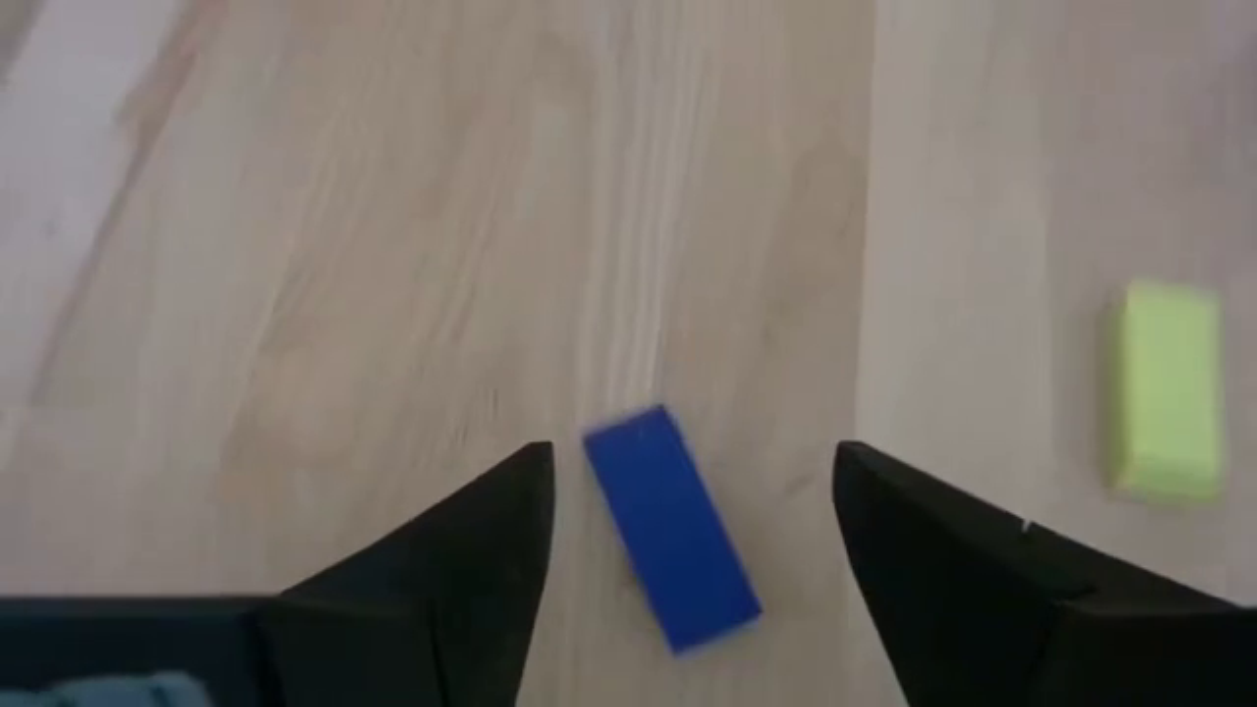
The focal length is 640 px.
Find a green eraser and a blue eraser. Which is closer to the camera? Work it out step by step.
Green eraser: at (1171, 315), depth ≈ 15.6 cm
Blue eraser: at (682, 556), depth ≈ 13.3 cm
Depths: 13.3 < 15.6
Answer: blue eraser
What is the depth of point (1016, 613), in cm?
6.3
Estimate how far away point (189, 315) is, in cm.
15.2
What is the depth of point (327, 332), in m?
0.152
